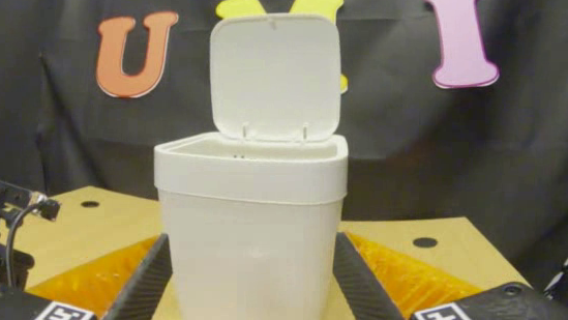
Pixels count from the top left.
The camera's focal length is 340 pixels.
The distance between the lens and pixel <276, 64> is 453 mm.
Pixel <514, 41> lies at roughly 629 mm from the camera.
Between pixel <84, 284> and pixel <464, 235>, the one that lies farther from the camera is pixel <464, 235>.
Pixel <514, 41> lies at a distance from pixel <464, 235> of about 548 mm.
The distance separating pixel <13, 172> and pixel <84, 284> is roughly 1184 mm.
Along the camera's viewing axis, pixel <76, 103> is 943 mm out.
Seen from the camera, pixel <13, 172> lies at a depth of 891 mm.
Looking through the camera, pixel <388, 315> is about 91 mm away.
